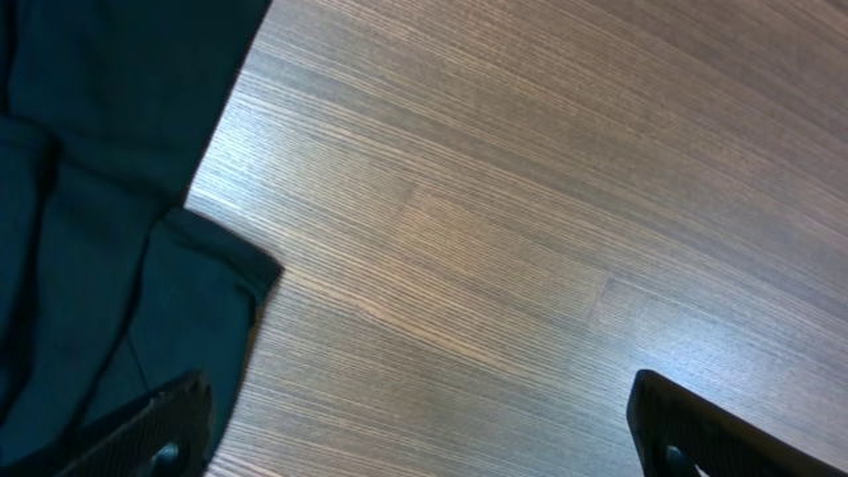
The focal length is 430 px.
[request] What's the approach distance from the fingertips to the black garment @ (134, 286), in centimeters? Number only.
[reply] 15.3
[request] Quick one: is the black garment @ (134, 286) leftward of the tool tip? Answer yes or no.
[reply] Yes
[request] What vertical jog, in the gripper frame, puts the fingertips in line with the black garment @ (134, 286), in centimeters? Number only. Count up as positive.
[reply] -7.0
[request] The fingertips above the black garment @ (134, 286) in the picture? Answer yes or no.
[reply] No
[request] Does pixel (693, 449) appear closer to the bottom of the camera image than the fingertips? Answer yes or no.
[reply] Yes
